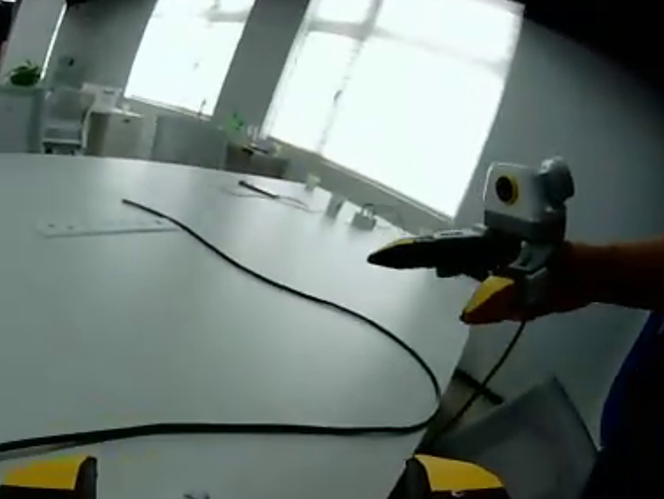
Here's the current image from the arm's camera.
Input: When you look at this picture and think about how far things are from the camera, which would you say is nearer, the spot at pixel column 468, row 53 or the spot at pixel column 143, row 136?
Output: spot at pixel column 468, row 53
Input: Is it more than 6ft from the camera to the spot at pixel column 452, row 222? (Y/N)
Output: Y
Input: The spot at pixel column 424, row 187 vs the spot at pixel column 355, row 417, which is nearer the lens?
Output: spot at pixel column 355, row 417
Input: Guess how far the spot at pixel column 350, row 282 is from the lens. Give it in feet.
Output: 3
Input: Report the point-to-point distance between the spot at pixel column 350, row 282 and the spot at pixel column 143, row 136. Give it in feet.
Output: 11
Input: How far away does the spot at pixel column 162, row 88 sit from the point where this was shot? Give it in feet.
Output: 13
